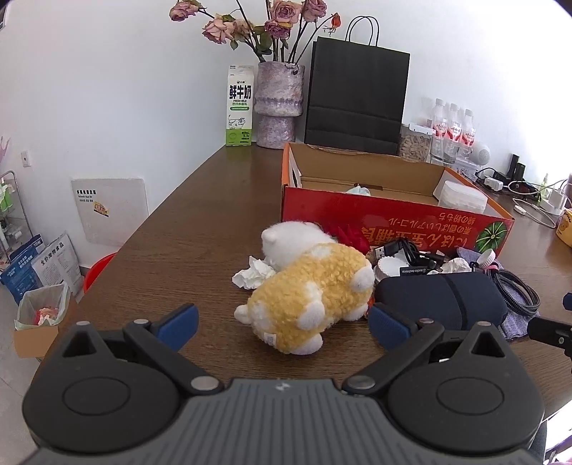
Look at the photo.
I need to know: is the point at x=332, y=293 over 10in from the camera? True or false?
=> false
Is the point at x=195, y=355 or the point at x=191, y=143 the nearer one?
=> the point at x=195, y=355
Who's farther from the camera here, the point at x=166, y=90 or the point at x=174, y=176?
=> the point at x=174, y=176
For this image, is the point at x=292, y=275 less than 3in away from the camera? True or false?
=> false
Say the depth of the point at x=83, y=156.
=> roughly 32.5in
